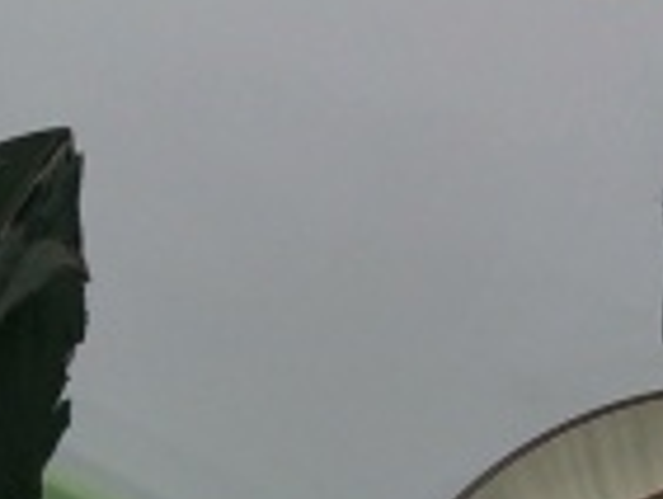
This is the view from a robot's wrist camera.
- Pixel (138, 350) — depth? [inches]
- Somewhere near 10.7 inches.
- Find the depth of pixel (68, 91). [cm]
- About 32.6 centimeters.
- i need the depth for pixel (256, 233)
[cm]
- Close to 29.1 centimeters.
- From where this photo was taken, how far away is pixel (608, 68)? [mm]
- About 319 millimeters from the camera.
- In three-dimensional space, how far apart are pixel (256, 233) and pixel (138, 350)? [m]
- Around 0.047 meters.
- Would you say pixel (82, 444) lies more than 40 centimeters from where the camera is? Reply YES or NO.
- NO.
